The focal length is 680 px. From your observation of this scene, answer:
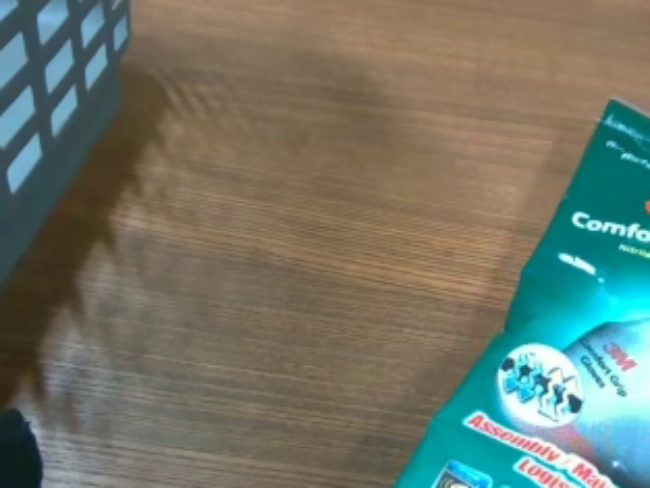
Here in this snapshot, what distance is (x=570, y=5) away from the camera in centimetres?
50.5

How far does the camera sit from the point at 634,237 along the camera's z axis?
11.70 inches

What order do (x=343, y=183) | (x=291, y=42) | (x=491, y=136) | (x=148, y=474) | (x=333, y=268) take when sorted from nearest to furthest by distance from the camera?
(x=148, y=474), (x=333, y=268), (x=343, y=183), (x=491, y=136), (x=291, y=42)

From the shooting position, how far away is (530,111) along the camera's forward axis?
40.5 cm

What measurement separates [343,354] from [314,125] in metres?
0.155

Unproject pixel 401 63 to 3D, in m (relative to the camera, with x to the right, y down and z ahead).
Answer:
(0.051, -0.119, 0.435)

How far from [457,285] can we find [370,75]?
6.89 inches

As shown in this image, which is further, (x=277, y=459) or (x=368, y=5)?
(x=368, y=5)

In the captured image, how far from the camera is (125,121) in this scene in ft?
1.256

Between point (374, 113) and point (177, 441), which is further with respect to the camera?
point (374, 113)

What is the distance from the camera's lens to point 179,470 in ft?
0.809

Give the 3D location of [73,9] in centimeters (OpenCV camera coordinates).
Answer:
(-10.5, -9.9, 28.8)

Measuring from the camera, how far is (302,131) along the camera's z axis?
15.04 inches

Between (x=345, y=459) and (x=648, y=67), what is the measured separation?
0.356 meters

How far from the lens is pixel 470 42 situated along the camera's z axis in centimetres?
45.8

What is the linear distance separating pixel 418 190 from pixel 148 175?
0.456 ft

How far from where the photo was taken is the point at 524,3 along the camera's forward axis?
505 mm

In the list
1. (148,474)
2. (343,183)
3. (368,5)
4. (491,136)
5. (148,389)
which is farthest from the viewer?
(368,5)

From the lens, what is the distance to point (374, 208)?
34.0cm

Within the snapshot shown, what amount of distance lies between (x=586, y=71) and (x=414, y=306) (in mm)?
244

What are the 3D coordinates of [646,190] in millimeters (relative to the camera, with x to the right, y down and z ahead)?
(161, -27, 322)

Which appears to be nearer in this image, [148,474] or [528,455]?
[528,455]

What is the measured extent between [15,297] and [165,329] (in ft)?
0.217
